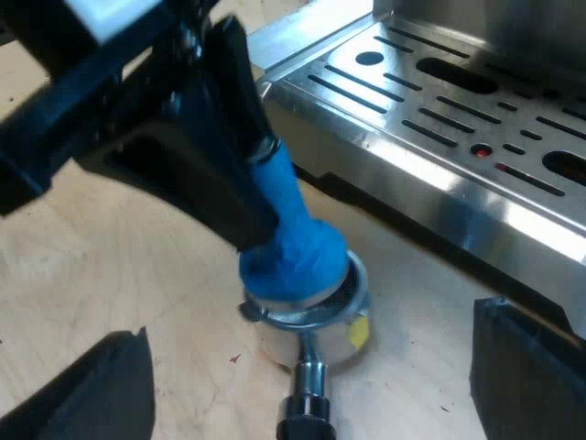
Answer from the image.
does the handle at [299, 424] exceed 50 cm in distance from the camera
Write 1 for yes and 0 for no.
0
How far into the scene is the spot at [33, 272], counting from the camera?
34.5 cm
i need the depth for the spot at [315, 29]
42.0 cm
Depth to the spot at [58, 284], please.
33.5 cm
